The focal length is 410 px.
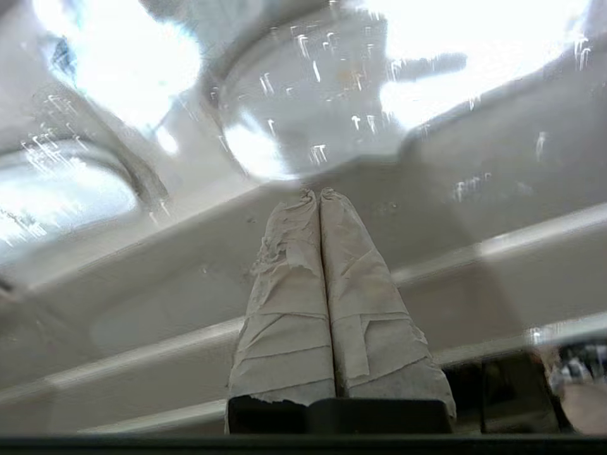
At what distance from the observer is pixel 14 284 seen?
1.696 ft

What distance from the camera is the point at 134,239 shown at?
44.4 cm

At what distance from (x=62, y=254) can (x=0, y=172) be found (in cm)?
15.5

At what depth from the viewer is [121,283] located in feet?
1.56

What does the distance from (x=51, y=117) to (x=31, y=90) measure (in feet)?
0.08

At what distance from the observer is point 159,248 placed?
445mm

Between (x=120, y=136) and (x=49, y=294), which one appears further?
(x=49, y=294)

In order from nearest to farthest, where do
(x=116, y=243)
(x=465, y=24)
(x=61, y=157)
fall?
(x=465, y=24), (x=61, y=157), (x=116, y=243)

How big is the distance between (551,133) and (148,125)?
1.074ft

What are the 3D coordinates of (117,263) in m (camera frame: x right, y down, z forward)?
(-0.220, 0.043, 0.469)

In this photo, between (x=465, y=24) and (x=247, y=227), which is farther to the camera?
(x=247, y=227)

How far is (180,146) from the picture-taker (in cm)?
35.1

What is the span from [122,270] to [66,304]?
11.3 centimetres

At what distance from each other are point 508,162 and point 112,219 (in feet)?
1.18

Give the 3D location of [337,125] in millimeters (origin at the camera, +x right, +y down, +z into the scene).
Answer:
(26, -79, 318)

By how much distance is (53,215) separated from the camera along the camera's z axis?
36.3 centimetres

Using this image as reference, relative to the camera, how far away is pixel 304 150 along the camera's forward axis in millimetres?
329

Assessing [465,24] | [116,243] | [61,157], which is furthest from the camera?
[116,243]

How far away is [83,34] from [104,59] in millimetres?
20

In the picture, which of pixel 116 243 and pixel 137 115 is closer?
pixel 137 115

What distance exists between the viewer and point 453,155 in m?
0.35

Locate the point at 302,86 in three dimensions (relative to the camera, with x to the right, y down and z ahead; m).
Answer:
(-0.001, -0.102, 0.296)

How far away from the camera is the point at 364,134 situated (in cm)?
32.6
